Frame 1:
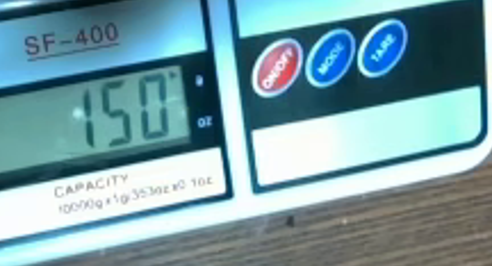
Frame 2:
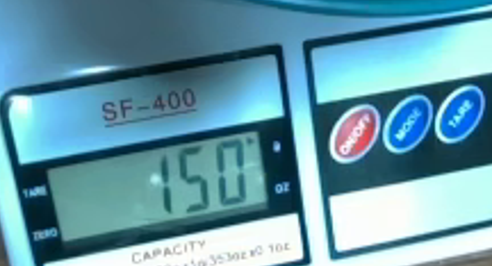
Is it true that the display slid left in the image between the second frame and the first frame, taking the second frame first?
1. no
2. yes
2
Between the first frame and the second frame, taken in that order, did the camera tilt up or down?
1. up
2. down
1
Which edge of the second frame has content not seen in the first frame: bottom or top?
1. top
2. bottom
1
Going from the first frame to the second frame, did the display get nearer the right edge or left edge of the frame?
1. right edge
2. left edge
1
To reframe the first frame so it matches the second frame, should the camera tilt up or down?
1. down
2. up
2
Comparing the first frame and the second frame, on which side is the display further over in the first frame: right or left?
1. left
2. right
1
